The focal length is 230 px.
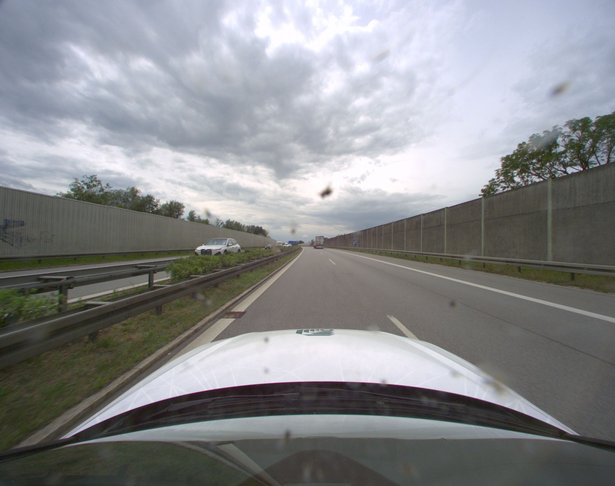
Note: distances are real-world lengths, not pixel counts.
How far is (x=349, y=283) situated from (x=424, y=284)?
2647 millimetres

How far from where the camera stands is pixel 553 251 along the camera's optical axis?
10114 millimetres

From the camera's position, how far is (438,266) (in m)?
14.1

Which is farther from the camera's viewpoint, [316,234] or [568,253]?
[316,234]

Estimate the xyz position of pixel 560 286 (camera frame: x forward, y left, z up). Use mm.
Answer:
(7467, -8078, -1424)

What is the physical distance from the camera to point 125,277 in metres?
5.40

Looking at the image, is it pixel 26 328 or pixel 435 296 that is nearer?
pixel 26 328

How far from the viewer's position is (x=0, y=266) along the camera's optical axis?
1171cm

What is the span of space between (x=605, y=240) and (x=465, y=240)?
25.1 feet

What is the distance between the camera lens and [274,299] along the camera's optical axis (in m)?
6.28

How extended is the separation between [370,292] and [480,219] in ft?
39.5

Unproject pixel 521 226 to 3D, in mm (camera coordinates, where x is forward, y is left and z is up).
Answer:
(11685, -10654, 780)

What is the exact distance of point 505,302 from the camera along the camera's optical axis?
554 cm

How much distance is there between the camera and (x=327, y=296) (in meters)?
6.55

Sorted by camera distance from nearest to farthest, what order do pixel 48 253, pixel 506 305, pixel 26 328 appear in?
1. pixel 26 328
2. pixel 506 305
3. pixel 48 253

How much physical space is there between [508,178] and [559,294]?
112 ft

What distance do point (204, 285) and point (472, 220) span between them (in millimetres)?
16685

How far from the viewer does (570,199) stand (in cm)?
945

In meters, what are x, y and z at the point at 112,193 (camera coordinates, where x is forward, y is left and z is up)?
(61.33, 53.11, 12.67)

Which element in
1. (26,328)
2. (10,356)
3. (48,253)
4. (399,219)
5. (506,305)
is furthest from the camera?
(399,219)

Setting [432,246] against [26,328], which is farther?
[432,246]

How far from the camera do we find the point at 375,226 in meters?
38.6

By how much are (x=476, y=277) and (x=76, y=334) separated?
11726mm
